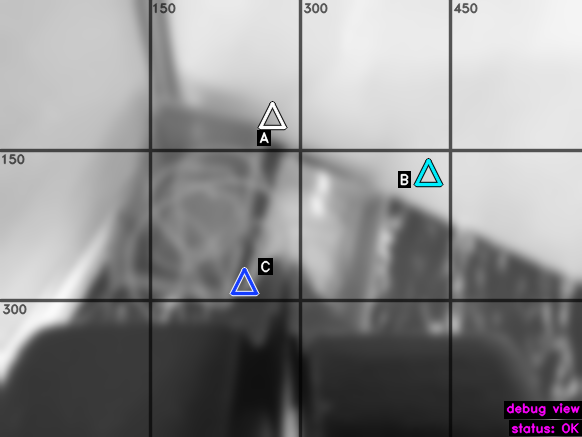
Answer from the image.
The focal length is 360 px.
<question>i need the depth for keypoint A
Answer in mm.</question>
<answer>545 mm</answer>
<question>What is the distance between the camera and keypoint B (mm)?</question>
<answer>531 mm</answer>
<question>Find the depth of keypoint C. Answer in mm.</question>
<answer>500 mm</answer>
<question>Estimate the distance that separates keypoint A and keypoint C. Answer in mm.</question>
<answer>255 mm</answer>
